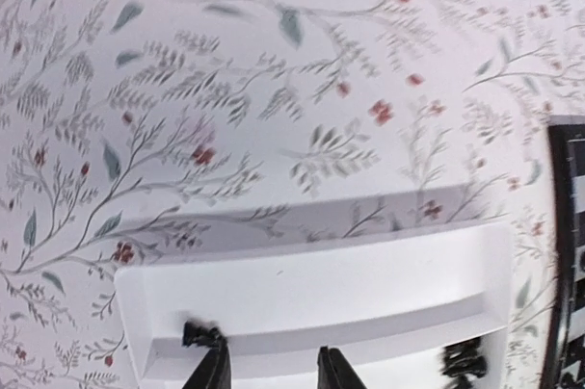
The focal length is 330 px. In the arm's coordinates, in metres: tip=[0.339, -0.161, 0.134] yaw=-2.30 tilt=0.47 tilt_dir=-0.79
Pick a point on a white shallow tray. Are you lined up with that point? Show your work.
White shallow tray: at (388, 298)
Going straight down, the gripper lands at: (270, 277)
Gap right in the image ~ 0.085 m
Gap up in the image ~ -0.018 m
Image right, in the arm's axes = (cos(yaw), sin(yaw)) = (cos(-2.30), sin(-2.30)) = (-0.666, -0.746)
Image up, in the arm's axes = (-sin(yaw), cos(yaw)) = (0.746, -0.666)
Move = gap right * image right + gap up * image up = 0.085 * (-0.666, -0.746) + (-0.018) * (0.746, -0.666) = (-0.070, -0.051) m
Goal = tip + move = (0.339, -0.161) + (-0.070, -0.051) = (0.269, -0.212) m
Distance to move = sqrt((-0.070)**2 + (-0.051)**2) = 0.087 m
Lined up (within 0.02 m)? 0.087 >= 0.02, so no
